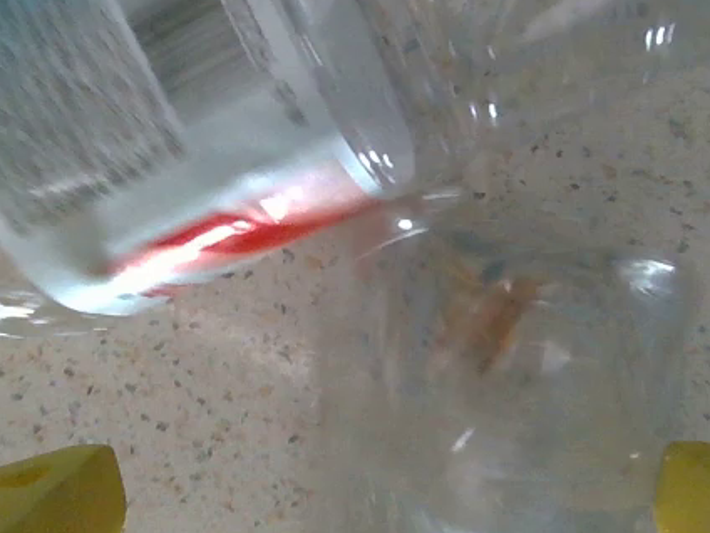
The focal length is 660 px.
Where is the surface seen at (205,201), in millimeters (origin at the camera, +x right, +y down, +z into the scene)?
(-19, -8, 83)

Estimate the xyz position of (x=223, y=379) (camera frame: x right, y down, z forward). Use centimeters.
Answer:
(-3.2, 2.7, 16.1)

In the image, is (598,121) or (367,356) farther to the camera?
(367,356)

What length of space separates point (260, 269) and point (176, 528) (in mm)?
78

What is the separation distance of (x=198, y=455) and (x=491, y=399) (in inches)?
2.95

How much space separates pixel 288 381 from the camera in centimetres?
15.8

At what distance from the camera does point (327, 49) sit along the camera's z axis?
0.073 m

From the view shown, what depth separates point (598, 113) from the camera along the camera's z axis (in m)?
0.127

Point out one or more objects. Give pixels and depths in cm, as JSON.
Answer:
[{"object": "barcode-labelled bottle", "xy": [124, 76], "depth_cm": 7.6}]

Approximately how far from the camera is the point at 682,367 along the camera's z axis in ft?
0.464

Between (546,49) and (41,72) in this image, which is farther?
(546,49)

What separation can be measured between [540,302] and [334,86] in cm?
8.5

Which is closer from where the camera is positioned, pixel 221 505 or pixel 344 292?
pixel 344 292

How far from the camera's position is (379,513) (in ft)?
0.544

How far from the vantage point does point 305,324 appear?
0.500 feet

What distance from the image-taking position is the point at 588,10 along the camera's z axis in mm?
122

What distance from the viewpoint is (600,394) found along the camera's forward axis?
0.146 meters

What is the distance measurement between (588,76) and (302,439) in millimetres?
106
